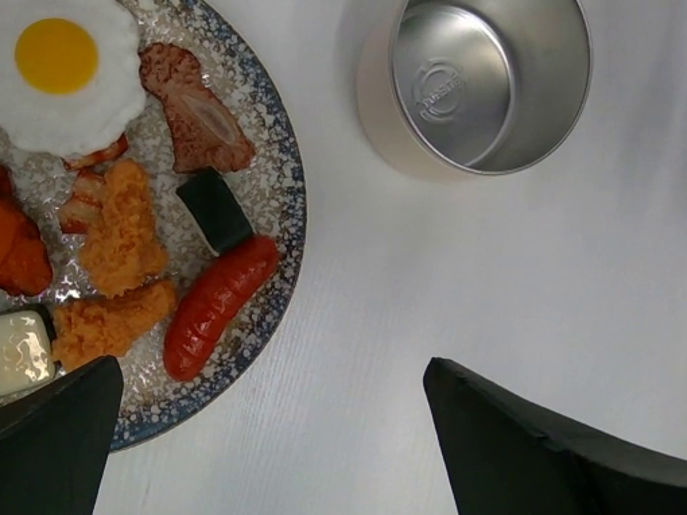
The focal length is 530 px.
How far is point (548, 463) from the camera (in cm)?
8.4
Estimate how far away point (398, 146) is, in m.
0.304
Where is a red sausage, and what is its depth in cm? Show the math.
Location: (241, 271)
Opposite edges: (166, 369), (265, 236)
Span in the image = sqrt((265 - 166)^2 + (369 - 236)^2) = 166 px
Real span ≈ 9.1 cm
Depth = focal length * real span / span in the image = 530 * 9.1 / 166 = 29.1 cm
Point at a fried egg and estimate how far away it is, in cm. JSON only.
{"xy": [53, 62], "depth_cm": 25.9}
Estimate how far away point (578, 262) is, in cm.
36.6
